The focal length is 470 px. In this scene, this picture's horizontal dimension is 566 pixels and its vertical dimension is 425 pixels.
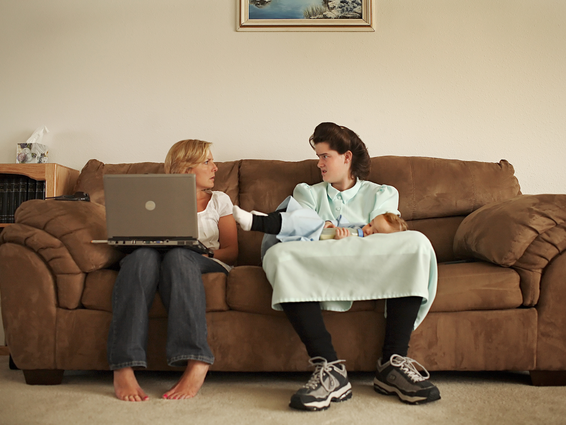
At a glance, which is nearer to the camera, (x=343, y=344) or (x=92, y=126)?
(x=343, y=344)

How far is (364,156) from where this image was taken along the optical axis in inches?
80.5

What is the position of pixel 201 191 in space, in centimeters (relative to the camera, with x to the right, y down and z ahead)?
(-36, -9, 206)

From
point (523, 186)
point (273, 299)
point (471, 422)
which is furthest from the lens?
point (523, 186)

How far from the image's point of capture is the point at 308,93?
2.58 meters

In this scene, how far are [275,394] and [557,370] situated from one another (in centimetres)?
94

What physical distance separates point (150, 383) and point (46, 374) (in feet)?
1.17

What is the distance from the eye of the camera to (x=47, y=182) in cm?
225

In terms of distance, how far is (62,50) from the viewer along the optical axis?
264 centimetres

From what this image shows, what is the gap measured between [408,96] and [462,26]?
0.48 metres

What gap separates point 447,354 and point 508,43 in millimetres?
1837

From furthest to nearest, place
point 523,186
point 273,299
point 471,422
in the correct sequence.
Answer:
1. point 523,186
2. point 273,299
3. point 471,422

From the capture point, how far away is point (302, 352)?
157 cm

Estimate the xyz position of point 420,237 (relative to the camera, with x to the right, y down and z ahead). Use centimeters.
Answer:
(44, 8, 149)

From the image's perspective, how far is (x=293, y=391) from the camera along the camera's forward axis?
1.51 metres

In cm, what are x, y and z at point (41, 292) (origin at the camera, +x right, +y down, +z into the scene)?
(-82, 27, 160)

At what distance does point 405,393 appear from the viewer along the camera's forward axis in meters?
1.36

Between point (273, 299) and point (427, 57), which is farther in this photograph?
point (427, 57)

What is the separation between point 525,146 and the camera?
2489 mm

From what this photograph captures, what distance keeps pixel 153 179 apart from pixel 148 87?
1.30 meters

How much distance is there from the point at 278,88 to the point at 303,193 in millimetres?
831

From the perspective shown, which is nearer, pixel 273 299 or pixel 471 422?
pixel 471 422

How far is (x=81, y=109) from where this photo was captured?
2.61m
